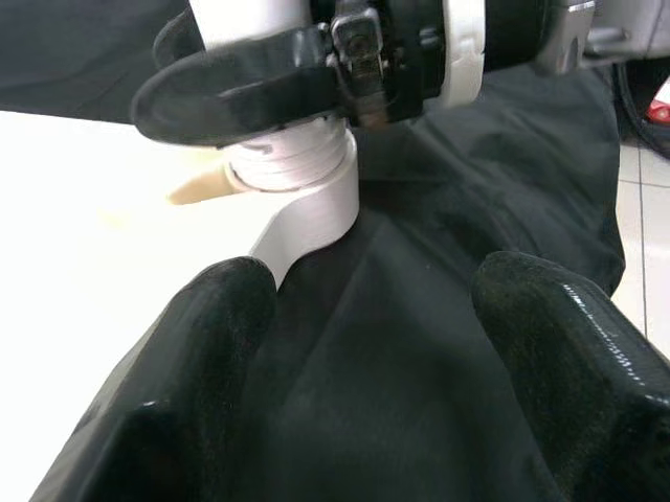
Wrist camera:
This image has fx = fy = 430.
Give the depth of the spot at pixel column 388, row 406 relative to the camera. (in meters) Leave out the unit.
0.127
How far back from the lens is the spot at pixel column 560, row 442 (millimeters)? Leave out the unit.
67
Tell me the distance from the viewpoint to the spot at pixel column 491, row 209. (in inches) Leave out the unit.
7.0
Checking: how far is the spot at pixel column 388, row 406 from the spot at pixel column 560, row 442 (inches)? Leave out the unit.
2.6
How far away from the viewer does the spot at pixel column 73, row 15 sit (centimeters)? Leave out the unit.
33.5
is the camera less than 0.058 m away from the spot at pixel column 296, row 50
no
